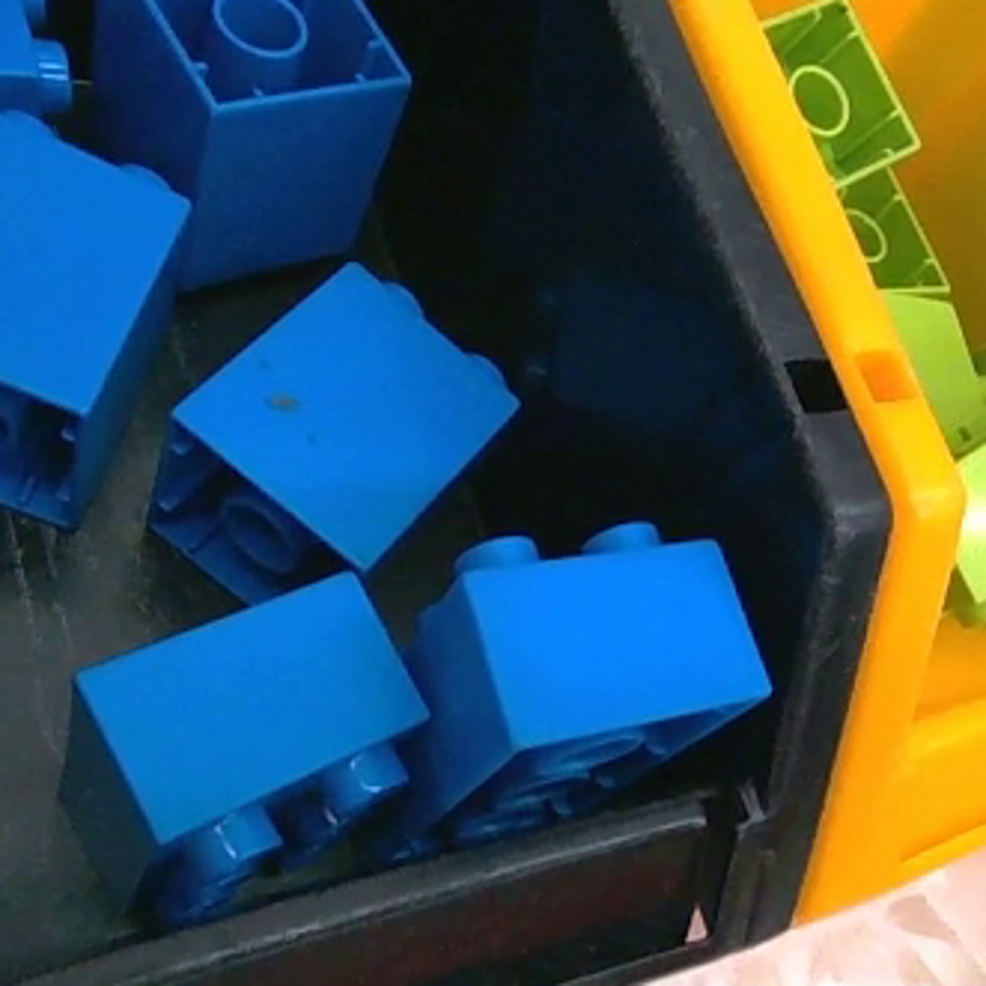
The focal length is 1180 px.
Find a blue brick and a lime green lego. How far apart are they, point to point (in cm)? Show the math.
Blue brick: at (248, 78), depth ≈ 16.0 cm
Lime green lego: at (856, 120), depth ≈ 21.9 cm
Difference across the image ≈ 9.8 cm
Depth difference = 21.9 - 16.0 = 5.9 cm
Distance = sqrt(difference across the image^2 + depth difference^2) = sqrt(9.8^2 + 5.9^2) = 11.4 cm
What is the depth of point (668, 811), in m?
0.146
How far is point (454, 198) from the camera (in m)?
0.183
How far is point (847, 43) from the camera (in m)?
0.214
